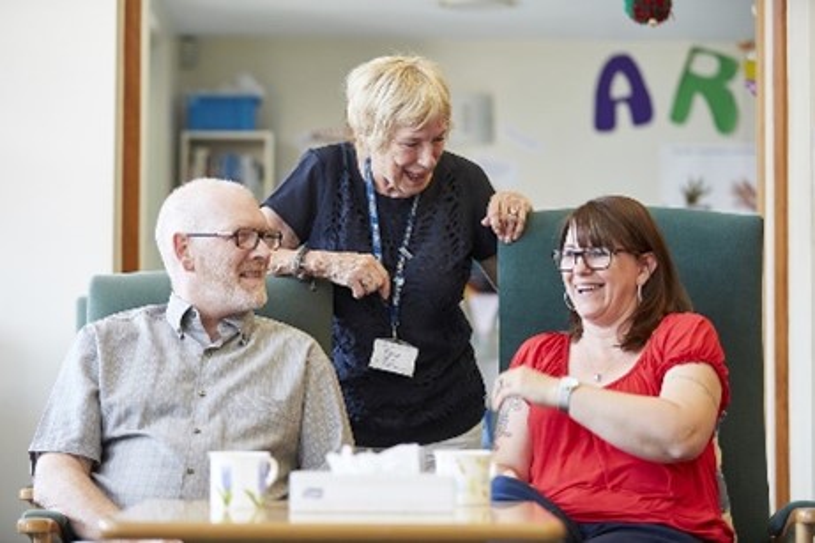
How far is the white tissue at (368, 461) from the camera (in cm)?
201.4
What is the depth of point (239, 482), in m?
2.000
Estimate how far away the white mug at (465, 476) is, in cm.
203.1
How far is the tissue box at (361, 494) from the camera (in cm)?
189.3
